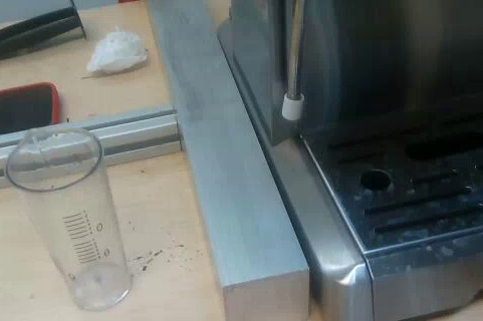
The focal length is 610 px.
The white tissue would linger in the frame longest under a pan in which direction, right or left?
Left
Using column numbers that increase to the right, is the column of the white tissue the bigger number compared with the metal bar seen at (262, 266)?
No
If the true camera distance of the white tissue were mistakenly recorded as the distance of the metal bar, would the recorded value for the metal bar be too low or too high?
Too high
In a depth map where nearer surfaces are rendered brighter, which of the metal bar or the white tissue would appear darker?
The white tissue
